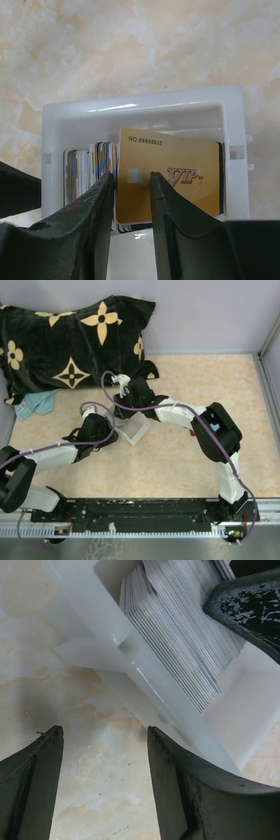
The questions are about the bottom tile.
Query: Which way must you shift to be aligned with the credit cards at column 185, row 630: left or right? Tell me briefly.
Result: Looks like right.
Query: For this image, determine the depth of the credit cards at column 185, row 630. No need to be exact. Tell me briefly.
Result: About 10 cm from the camera.
